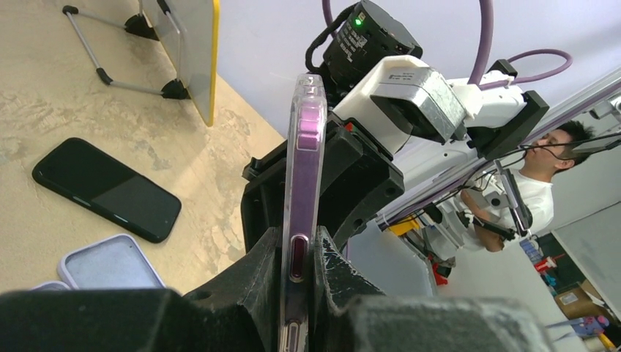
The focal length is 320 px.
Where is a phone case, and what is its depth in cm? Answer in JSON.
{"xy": [309, 105], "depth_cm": 10.0}
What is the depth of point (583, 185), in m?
2.729
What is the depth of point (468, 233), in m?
1.454
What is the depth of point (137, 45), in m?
0.566
